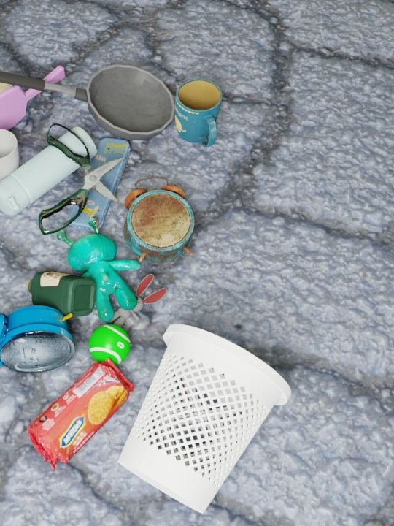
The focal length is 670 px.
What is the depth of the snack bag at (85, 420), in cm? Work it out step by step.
Endpoints: (36, 452), (121, 372)
True size ~ 17.3 cm
Size in the image = sqrt((121 - 36)**2 + (452 - 372)**2) = 117 px
Depth = focal length * true size / size in the image = 670 * 17.3 / 117 = 99.1 cm
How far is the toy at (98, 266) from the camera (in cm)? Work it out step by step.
Endpoints: (59, 231), (110, 321)
True size ~ 17.2 cm
Size in the image = sqrt((110 - 59)**2 + (321 - 231)**2) = 103 px
Depth = focal length * true size / size in the image = 670 * 17.2 / 103 = 111.9 cm
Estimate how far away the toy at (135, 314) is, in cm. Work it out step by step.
Endpoints: (153, 274), (112, 323)
True size ~ 10.6 cm
Size in the image = sqrt((153 - 112)**2 + (323 - 274)**2) = 64 px
Depth = focal length * true size / size in the image = 670 * 10.6 / 64 = 111.0 cm
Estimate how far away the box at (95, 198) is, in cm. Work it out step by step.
Endpoints: (116, 138), (87, 229)
True size ~ 17.7 cm
Size in the image = sqrt((116 - 87)**2 + (229 - 138)**2) = 96 px
Depth = focal length * true size / size in the image = 670 * 17.7 / 96 = 123.5 cm
